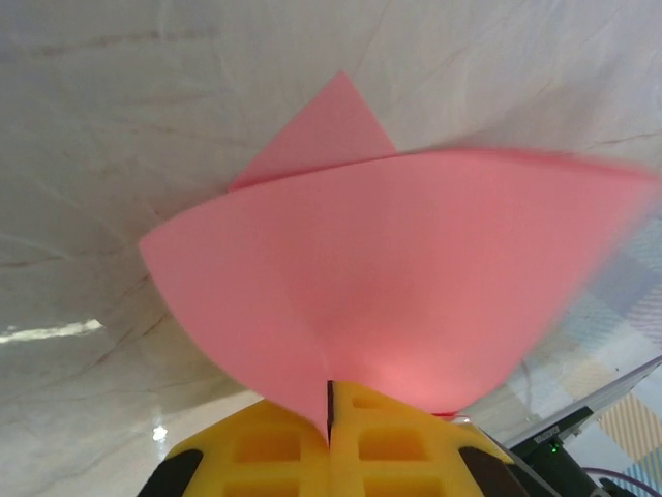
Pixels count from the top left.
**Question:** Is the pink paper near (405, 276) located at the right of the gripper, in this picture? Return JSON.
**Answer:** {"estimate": true}

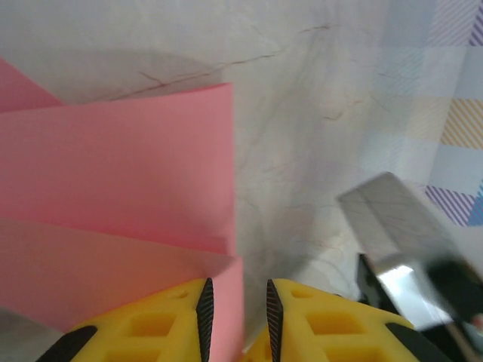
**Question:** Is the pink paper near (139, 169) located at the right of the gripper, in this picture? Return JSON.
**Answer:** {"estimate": false}

